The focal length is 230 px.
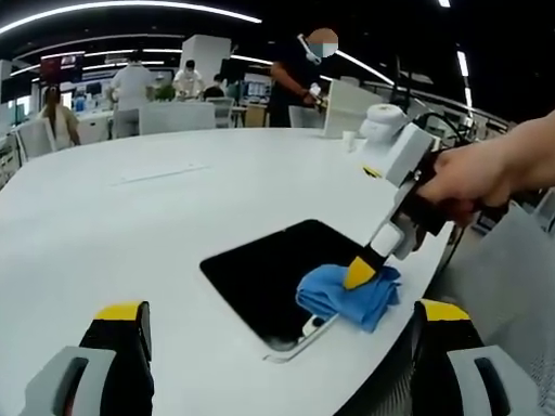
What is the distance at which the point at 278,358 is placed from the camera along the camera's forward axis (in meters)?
0.181

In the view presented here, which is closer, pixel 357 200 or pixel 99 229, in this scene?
pixel 99 229

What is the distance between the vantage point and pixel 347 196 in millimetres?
572

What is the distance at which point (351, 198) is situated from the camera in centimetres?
55.8

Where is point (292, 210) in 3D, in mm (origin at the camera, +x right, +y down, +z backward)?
(29, 5, -460)

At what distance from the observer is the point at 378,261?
0.207 metres

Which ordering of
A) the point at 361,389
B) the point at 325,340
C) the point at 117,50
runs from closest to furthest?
the point at 361,389
the point at 325,340
the point at 117,50

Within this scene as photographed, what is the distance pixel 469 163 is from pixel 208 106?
1357mm

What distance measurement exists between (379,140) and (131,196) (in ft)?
1.569

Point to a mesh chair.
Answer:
[529,301]

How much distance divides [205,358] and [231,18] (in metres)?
4.981

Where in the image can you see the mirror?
(280, 274)

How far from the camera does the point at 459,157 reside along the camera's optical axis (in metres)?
0.160

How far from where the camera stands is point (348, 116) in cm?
142.6

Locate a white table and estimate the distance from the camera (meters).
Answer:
(117, 225), 0.328 meters

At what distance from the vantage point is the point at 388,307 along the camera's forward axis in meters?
0.247

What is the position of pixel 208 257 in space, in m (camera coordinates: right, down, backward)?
(-0.094, 0.067, -0.301)

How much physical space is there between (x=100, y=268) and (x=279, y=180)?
0.476 m

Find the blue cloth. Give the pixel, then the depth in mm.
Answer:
(350, 294), 229 mm

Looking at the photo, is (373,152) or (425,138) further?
(373,152)

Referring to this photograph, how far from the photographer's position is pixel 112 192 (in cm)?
43.6
